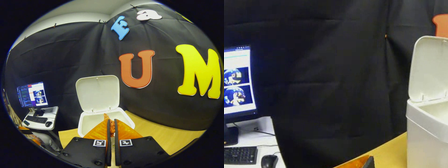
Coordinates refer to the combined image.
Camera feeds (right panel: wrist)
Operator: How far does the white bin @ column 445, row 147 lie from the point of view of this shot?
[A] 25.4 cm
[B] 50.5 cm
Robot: [A] 25.4 cm
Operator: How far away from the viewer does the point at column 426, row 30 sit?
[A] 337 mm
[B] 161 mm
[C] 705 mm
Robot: [C] 705 mm
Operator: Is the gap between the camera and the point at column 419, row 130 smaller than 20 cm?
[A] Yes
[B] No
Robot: [B] No
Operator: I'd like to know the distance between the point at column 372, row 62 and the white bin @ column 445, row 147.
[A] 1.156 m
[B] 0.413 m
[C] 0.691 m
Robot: [C] 0.691 m
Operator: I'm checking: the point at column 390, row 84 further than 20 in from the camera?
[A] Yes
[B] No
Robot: [A] Yes
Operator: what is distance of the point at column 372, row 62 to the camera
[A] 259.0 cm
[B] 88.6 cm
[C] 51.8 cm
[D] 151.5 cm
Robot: [B] 88.6 cm
